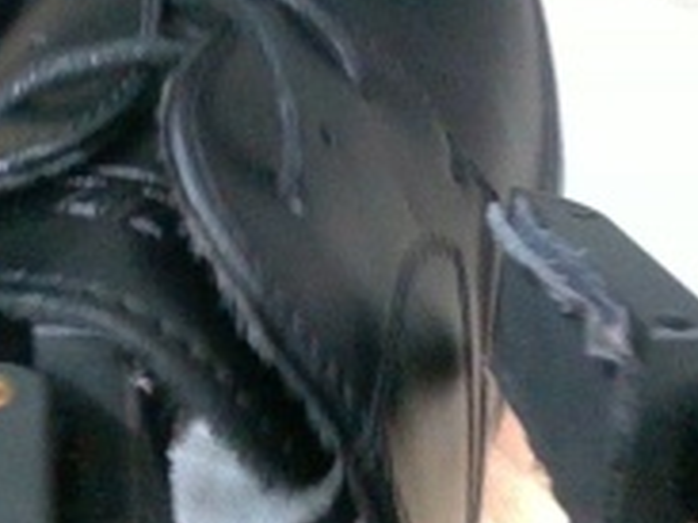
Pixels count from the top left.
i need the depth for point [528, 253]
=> About 9.4 centimeters.
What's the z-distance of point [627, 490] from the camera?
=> About 7.9 centimeters.
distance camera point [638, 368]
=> About 7.5 centimeters.
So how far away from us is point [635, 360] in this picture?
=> About 7.5 centimeters.
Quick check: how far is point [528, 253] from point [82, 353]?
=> About 4.9 centimeters.
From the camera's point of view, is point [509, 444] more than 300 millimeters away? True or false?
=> False.
